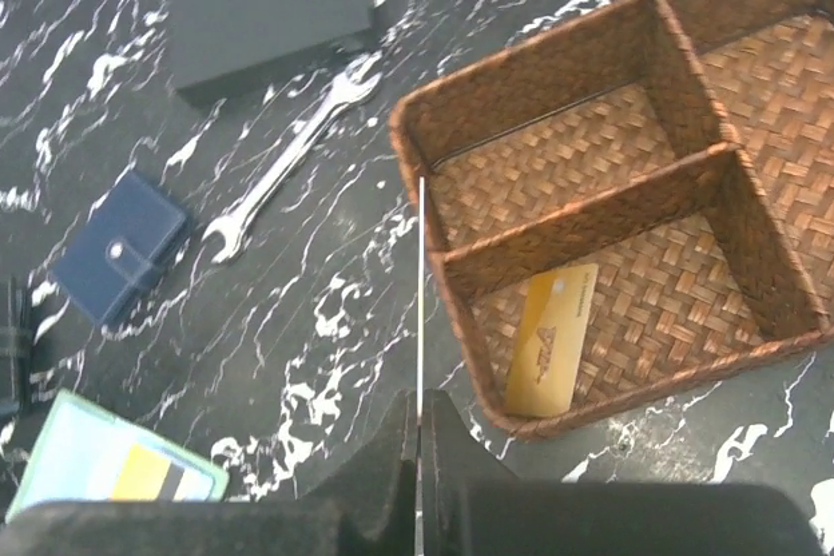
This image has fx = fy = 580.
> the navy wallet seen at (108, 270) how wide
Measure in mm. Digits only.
102
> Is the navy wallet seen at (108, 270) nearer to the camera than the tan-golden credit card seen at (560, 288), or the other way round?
tan-golden credit card
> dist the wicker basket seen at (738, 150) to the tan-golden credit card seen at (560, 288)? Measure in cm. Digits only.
11.1
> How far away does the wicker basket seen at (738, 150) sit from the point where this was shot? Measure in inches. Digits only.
10.4
